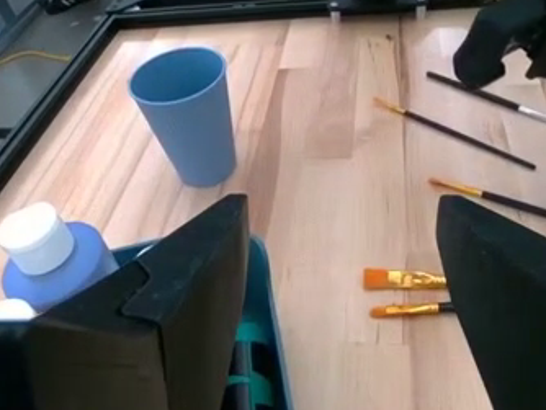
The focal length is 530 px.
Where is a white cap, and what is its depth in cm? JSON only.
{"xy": [35, 237], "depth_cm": 23.4}
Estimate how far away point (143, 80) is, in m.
0.445
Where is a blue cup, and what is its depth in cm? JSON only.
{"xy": [187, 75], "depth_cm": 46.5}
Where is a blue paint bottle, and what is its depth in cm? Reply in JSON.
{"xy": [59, 262], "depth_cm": 24.2}
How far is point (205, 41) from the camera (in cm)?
68.5
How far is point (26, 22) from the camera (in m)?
2.856
